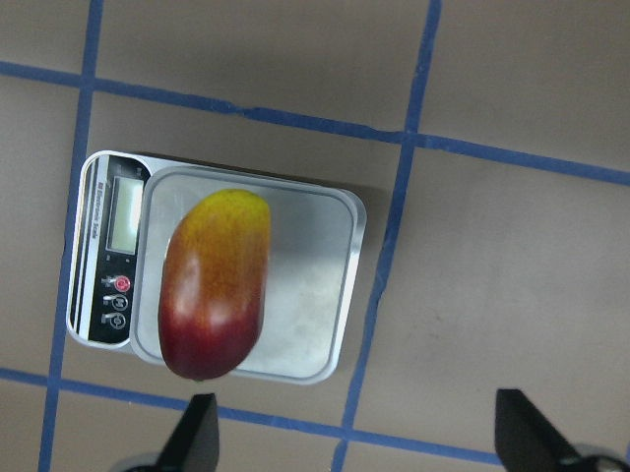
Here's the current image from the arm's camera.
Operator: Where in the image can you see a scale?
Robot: column 313, row 296
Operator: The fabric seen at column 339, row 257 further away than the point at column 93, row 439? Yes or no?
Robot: I can't tell, because I don't see any fabric.
